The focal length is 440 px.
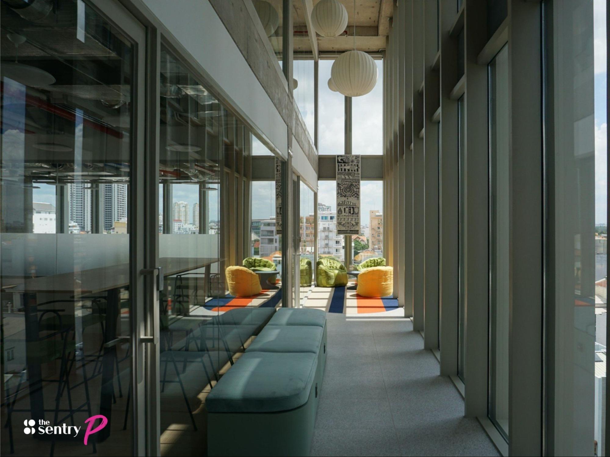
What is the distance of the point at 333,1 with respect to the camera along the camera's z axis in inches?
254

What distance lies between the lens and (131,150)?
72.6 inches

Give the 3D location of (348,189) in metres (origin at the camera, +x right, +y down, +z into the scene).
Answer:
(1.17, -1.04, 11.69)

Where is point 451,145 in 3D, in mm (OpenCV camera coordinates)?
(1388, -787, 4156)

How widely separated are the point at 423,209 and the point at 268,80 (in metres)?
2.53

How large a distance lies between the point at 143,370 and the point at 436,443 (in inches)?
80.5

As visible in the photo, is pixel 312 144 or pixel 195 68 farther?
pixel 312 144

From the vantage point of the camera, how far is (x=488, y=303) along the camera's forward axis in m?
3.28

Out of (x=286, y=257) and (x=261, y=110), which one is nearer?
(x=261, y=110)

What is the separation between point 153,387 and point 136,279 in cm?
51

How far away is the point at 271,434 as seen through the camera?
2.42 metres

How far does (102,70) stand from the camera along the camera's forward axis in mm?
1602

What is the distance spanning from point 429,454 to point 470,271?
131 cm

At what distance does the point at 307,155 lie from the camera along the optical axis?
30.6 feet

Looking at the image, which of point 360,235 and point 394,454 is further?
point 360,235

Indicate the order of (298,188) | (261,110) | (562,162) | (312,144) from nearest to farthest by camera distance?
1. (562,162)
2. (261,110)
3. (298,188)
4. (312,144)

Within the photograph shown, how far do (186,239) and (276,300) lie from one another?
10.6 feet

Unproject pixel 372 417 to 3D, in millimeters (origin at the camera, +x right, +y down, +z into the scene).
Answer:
(513, 1441, 3342)

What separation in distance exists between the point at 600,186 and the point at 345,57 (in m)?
5.55

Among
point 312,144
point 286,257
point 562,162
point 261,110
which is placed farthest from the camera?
point 312,144

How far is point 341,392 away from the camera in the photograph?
3.85 metres

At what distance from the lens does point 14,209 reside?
1.15 meters

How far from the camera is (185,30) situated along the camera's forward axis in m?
2.31
